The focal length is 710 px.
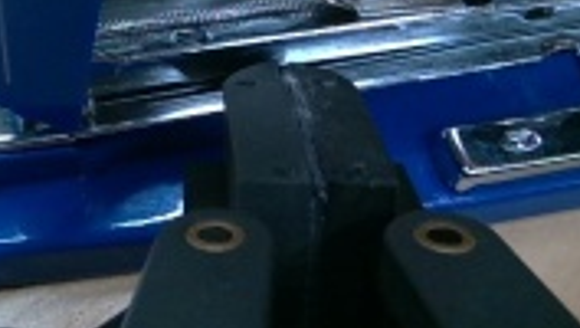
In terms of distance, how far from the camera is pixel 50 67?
0.088 metres

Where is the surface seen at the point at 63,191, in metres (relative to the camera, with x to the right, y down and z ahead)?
(-0.034, 0.004, 0.103)

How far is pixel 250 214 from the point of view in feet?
0.202

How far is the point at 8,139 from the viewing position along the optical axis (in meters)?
0.097

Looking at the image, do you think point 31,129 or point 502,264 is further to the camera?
point 31,129

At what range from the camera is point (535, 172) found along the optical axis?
0.121m

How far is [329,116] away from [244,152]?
0.012m

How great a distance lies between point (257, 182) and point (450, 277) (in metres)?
0.018

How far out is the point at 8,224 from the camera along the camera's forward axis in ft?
0.324

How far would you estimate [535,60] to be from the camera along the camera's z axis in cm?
12.4

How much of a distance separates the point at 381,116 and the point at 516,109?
0.024 meters

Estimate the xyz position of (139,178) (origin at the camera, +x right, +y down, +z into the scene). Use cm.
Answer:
(-2.3, 0.2, 10.6)

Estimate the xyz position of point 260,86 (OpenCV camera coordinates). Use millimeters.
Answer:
(-4, -9, 83)

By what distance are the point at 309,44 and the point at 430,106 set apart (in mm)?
28

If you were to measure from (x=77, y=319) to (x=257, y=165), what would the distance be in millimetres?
55

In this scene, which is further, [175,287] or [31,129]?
[31,129]

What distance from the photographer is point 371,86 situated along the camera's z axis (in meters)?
0.113

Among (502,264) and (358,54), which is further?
(358,54)

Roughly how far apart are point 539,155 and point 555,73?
21 millimetres

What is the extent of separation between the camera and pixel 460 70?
4.67 inches

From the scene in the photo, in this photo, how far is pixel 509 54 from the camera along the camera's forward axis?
121 millimetres
